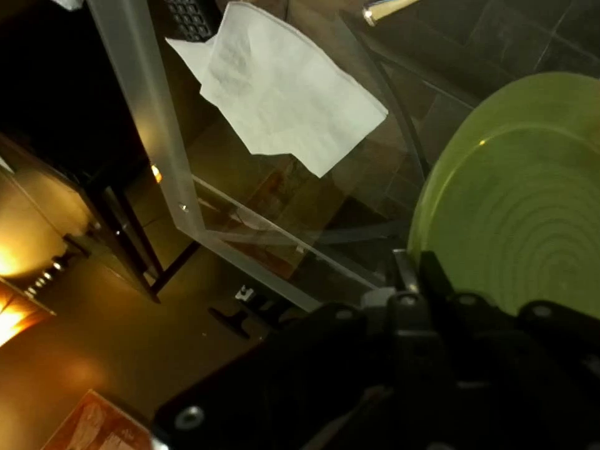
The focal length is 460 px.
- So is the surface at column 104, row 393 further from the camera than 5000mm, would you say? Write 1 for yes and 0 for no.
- 0
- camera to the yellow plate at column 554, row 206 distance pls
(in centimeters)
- I'd say 19.2cm.
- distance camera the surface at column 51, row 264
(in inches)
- Estimated at 109.0in.
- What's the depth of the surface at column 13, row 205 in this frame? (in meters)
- It's about 2.232m away.
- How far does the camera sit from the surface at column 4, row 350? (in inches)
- Roughly 102.8in from the viewpoint.
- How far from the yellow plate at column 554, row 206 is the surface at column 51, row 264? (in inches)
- That's roughly 118.7in.
